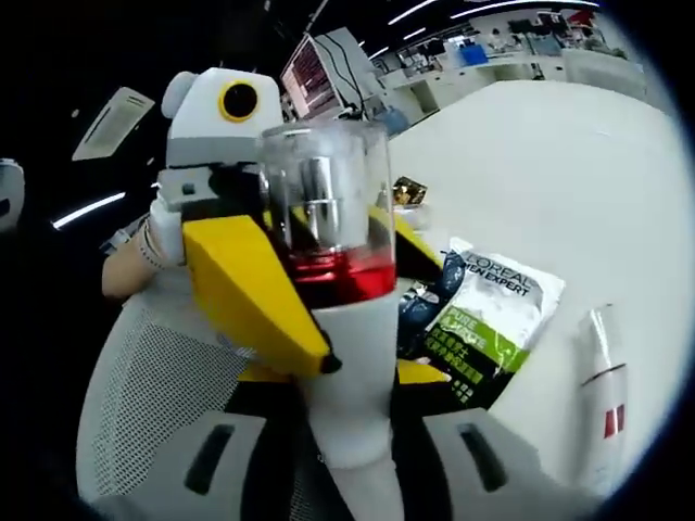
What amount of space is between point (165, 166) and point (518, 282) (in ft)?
0.798

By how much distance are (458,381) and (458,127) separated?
0.500m

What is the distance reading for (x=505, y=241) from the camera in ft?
0.547

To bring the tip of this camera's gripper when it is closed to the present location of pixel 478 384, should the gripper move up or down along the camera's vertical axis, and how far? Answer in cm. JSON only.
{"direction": "down", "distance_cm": 2.1}

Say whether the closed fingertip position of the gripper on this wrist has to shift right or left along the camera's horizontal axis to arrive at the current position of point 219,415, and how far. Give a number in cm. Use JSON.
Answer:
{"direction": "left", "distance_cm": 5.1}

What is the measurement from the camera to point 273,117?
11.8 centimetres

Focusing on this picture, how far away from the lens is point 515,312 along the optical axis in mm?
123

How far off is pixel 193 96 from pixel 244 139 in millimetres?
44

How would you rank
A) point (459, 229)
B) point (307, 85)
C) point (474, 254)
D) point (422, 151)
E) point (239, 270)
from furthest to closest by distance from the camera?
point (307, 85)
point (422, 151)
point (459, 229)
point (474, 254)
point (239, 270)

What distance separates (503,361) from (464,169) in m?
0.267

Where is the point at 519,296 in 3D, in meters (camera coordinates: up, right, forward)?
(-0.026, 0.125, 0.127)

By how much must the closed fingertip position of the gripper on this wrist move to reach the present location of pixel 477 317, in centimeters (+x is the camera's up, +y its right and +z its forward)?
(1.5, 8.2, 1.1)

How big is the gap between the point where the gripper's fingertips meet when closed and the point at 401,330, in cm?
5.2

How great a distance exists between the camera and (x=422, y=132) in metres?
0.477

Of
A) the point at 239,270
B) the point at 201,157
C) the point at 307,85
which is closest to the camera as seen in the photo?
the point at 239,270

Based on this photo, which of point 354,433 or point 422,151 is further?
point 422,151

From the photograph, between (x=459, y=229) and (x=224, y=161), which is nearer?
(x=224, y=161)

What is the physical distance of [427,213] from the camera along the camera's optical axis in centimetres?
25.7

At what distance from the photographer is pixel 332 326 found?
0.204ft

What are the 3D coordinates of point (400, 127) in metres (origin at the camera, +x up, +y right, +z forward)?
(2.049, 0.846, 3.035)

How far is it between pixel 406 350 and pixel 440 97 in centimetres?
305.6

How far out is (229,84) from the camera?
0.087 metres

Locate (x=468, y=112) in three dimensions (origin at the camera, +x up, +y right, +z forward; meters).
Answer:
(0.390, 0.325, 0.445)

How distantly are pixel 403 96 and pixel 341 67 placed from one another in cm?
142.2

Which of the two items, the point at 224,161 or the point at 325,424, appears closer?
the point at 325,424

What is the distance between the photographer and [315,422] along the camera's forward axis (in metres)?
0.075

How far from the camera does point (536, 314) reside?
0.111 metres
